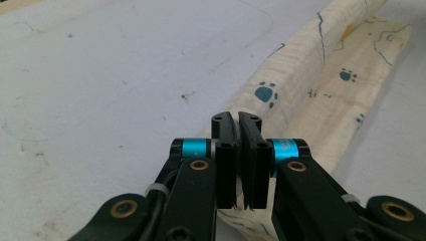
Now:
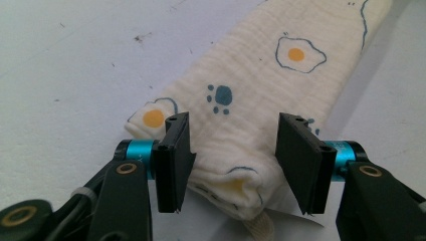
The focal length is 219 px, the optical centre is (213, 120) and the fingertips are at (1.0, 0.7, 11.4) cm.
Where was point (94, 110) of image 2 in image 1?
[150, 157]
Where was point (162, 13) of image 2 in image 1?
[203, 75]
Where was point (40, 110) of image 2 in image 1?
[108, 154]
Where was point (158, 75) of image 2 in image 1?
[200, 129]
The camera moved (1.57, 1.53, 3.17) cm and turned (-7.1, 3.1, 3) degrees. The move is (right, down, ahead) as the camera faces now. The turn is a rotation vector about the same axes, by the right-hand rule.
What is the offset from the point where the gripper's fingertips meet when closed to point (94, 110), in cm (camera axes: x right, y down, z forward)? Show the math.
In image 1: (150, 157)
Lens distortion: small
Corrected for the turn = (150, 157) rotated by (7.1, -3.1, -3) degrees = (139, 133)
Shift in x = 139 - 94 = 45 px
Pixels from centre = 139 - 213 = -74 px
Depth = (focal length × move right - pixels from centre × move ahead) / shift = (219 × 1.57 - (-74) × 3.17) / 45 = (343.83 - (-234.58)) / 45 = 578.41 / 45 = 12.9 cm
Right of the camera = (x - centre x) × depth / focal length = (94 - 213) × 12.9 / 219 = -7.0 cm
Down from the camera = (y - centre y) × depth / focal length = (110 - 120) × 12.9 / 219 = -0.6 cm
From the fingertips = (right, down, depth) - fingertips = (-7.0, -0.6, 12.9) - (1.0, 0.7, 11.4) = (-8.0, -1.3, 1.5) cm
Would the fingertips close on that exact spot? no
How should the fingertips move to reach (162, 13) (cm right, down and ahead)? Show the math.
In image 1: (203, 75)
Lens distortion: small
Corrected for the turn = (203, 75) rotated by (7.1, -3.1, -3) degrees = (187, 47)
Shift in y = 47 - 13 = 34 px
Pixels from centre = 47 - 120 = -73 px
Depth = (focal length × move down - pixels from centre × move ahead) / shift = (219 × 1.53 - (-73) × 3.17) / 34 = (335.07 - (-231.41)) / 34 = 566.48 / 34 = 16.7 cm
Right of the camera = (x - centre x) × depth / focal length = (162 - 213) × 16.7 / 219 = -3.9 cm
Down from the camera = (y - centre y) × depth / focal length = (13 - 120) × 16.7 / 219 = -8.2 cm
From the fingertips = (right, down, depth) - fingertips = (-3.9, -8.2, 16.7) - (1.0, 0.7, 11.4) = (-4.9, -8.9, 5.3) cm
Would the fingertips close on that exact spot? no
